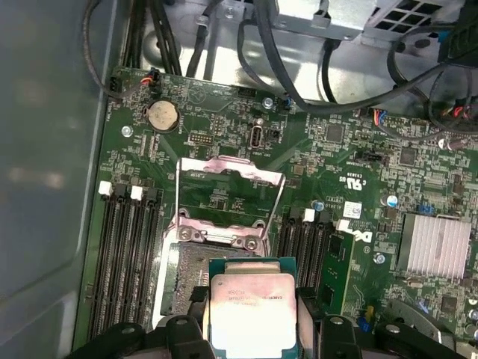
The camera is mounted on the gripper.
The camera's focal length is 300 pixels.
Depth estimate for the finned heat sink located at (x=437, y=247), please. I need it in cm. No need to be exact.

21 cm.

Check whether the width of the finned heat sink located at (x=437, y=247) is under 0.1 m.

Yes.

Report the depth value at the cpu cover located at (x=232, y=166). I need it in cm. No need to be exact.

21 cm.

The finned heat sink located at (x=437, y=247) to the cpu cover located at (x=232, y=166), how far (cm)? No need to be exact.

16 cm.

